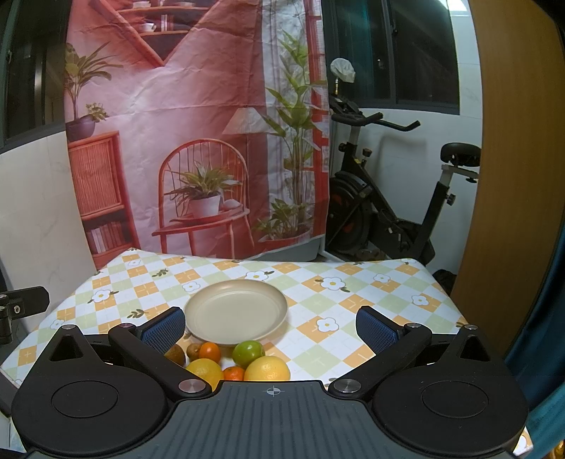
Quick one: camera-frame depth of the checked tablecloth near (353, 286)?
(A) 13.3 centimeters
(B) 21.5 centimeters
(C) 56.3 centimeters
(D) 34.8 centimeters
(C) 56.3 centimeters
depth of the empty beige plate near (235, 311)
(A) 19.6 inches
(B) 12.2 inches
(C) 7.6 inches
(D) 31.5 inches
(A) 19.6 inches
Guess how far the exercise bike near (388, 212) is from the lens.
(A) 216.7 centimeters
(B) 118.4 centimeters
(B) 118.4 centimeters
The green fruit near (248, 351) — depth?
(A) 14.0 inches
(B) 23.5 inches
(A) 14.0 inches
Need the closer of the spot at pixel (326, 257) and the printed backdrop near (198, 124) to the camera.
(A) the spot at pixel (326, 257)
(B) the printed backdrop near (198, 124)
(B) the printed backdrop near (198, 124)
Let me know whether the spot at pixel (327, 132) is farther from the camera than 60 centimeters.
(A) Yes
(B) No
(A) Yes
